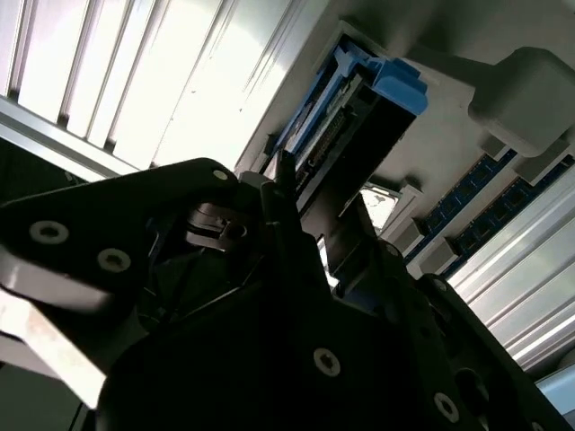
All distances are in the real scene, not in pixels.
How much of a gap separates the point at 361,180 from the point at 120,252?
0.276ft

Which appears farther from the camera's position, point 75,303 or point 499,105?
point 499,105

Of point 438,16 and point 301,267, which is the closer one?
point 301,267

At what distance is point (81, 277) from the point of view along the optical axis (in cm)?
6.2

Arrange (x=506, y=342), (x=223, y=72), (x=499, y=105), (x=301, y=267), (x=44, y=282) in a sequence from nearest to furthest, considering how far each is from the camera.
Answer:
1. (x=44, y=282)
2. (x=301, y=267)
3. (x=499, y=105)
4. (x=223, y=72)
5. (x=506, y=342)

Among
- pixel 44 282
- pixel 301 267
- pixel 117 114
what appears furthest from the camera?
pixel 117 114

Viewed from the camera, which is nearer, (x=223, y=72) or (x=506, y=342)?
(x=223, y=72)

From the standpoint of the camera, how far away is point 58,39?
0.254 meters

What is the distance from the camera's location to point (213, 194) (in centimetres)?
10.3

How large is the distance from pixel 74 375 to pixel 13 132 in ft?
1.011

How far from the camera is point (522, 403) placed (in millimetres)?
85

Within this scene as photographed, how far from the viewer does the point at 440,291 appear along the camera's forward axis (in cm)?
11.7

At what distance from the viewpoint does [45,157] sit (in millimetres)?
301

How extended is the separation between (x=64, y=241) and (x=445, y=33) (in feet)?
0.837

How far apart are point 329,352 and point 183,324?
2.8 centimetres

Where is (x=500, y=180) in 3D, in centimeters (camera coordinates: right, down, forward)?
(17.0, -2.6, 28.0)

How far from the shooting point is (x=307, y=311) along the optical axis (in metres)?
0.074

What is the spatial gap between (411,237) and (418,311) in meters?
0.211

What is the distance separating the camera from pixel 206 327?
69mm

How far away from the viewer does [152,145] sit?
0.956 ft

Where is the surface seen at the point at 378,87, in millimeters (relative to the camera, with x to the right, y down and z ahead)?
(28, -38, 107)

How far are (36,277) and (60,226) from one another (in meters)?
0.011

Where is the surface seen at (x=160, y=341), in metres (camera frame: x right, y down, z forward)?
(-0.022, 0.022, 0.062)
